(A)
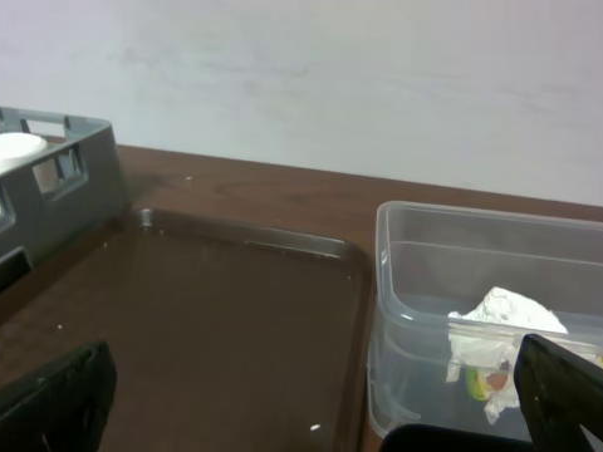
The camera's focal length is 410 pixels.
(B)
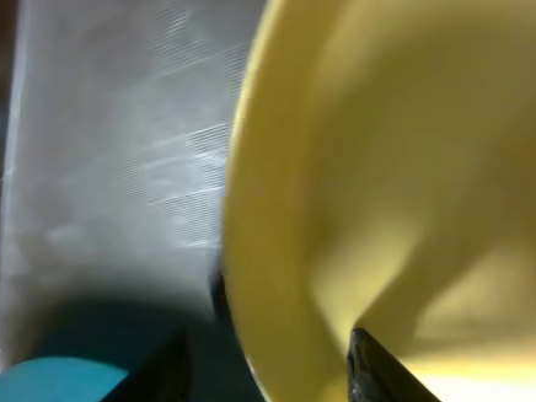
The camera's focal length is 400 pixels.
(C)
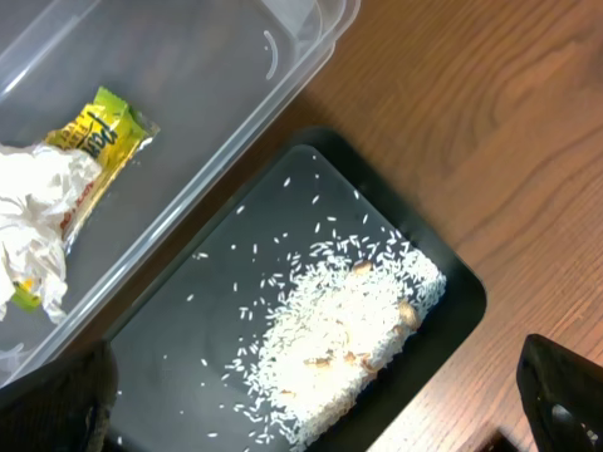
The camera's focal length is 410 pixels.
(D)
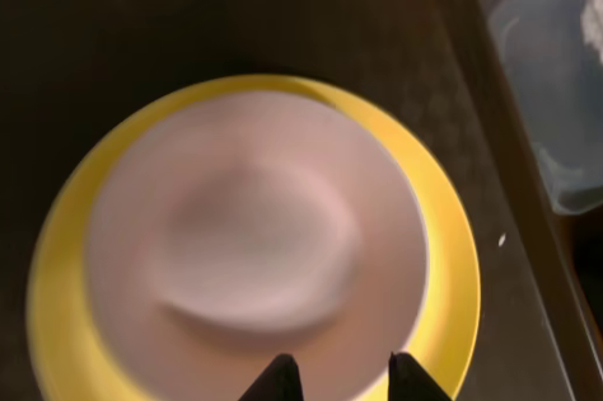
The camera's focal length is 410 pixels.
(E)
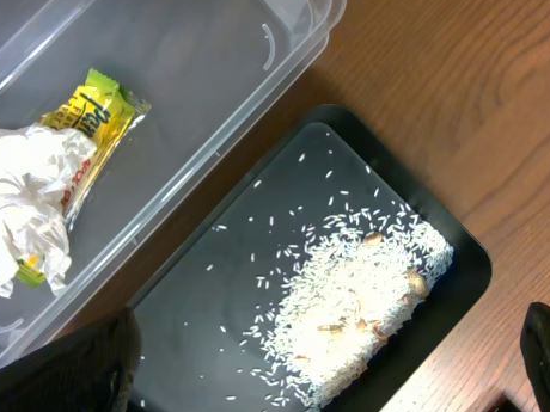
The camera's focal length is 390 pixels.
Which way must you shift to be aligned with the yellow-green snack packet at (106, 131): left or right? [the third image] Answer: left
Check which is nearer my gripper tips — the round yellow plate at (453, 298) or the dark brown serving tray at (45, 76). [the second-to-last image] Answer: round yellow plate
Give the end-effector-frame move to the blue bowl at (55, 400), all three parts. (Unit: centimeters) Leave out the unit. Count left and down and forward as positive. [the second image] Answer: (+5.9, +2.4, +1.0)
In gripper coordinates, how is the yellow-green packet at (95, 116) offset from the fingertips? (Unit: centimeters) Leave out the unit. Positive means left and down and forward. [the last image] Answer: (+14.2, -1.8, +16.5)
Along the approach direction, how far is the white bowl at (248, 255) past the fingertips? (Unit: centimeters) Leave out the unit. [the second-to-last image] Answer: 9.6
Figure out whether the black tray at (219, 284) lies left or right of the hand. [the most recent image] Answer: left
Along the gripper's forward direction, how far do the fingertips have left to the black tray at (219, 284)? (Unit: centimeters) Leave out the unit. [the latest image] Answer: 16.2
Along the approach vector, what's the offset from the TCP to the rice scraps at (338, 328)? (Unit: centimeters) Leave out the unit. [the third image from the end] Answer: 17.6
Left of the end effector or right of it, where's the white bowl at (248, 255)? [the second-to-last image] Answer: left
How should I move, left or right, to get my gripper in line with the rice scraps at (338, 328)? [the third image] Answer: right
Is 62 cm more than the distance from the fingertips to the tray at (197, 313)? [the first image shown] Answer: Yes.
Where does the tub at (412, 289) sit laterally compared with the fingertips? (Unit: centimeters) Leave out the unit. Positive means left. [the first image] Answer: -8.8
